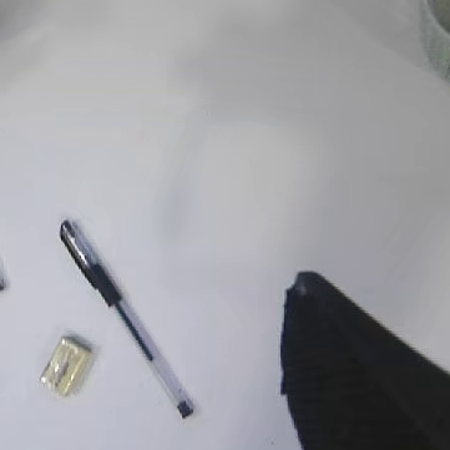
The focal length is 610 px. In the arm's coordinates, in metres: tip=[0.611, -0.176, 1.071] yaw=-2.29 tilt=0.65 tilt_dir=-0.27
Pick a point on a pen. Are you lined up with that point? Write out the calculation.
Pen: pixel (81, 252)
Going straight down, the gripper lands at: (264, 265)
Gap right in the picture: about -0.123 m
Gap up in the picture: about 0.009 m
Picture right, in the arm's axes = (cos(yaw), sin(yaw)) = (cos(-2.29), sin(-2.29)) = (-0.659, -0.752)
Picture up, in the arm's axes = (-sin(yaw), cos(yaw)) = (0.752, -0.659)
Move = gap right * picture right + gap up * picture up = -0.123 * (-0.659, -0.752) + 0.009 * (0.752, -0.659) = (0.088, 0.087) m
Goal = tip + move = (0.611, -0.176) + (0.088, 0.087) = (0.699, -0.089) m
Length of the move = sqrt(0.088^2 + 0.087^2) = 0.124 m
Lined up (within 0.02 m)? 0.124 >= 0.02, so no
